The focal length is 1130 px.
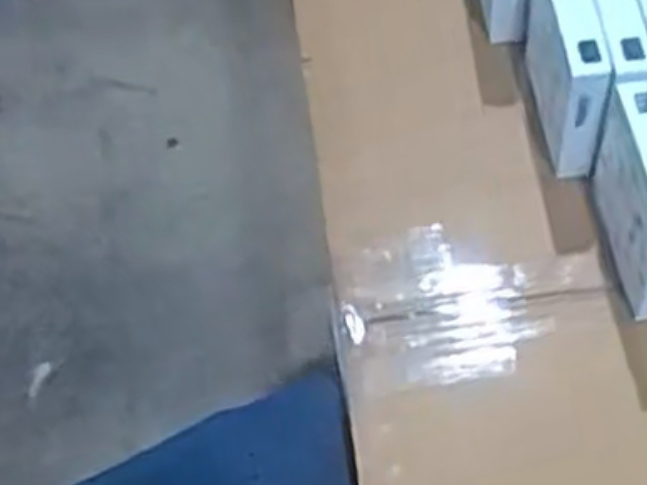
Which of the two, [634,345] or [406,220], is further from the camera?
[406,220]

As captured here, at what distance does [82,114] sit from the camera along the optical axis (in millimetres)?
1664

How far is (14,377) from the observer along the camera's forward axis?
1.48m

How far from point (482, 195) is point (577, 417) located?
0.16m

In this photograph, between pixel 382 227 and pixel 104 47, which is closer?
pixel 382 227

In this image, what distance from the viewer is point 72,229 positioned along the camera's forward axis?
1.56 m

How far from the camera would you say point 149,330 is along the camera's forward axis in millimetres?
1499

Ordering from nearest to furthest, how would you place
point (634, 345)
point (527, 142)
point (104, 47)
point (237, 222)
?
point (634, 345)
point (527, 142)
point (237, 222)
point (104, 47)

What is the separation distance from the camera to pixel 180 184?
1.60m

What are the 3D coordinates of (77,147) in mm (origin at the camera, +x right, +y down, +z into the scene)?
(-333, -129, 1636)

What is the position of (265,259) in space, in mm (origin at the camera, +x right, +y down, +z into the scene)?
(-74, 23, 1531)

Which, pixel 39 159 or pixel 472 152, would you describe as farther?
pixel 39 159

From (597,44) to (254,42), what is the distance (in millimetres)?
1209

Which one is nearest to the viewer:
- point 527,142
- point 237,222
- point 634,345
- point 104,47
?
point 634,345

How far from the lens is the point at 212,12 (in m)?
1.76

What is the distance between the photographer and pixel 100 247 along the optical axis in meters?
1.54

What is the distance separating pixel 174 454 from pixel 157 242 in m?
1.01

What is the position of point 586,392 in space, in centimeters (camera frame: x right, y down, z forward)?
(12.9, 7.4, 54.7)

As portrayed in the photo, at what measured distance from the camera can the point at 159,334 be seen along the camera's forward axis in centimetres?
149.4

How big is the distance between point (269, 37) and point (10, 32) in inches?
14.71

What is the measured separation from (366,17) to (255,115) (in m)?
0.94

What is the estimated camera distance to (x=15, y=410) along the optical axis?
147.2 centimetres

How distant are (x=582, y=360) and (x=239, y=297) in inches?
38.78
